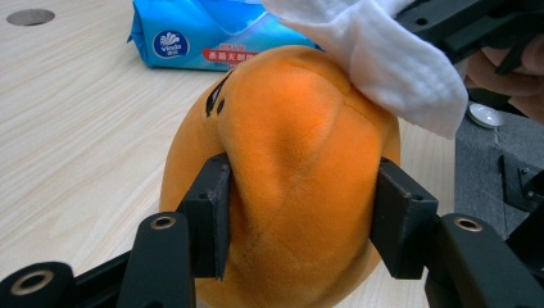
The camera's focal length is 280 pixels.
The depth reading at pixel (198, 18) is 27.2 centimeters.
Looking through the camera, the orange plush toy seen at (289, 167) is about 8.0 centimeters away.
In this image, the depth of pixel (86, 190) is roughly 20.0 centimeters.
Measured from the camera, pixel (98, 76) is 28.7 centimeters away.
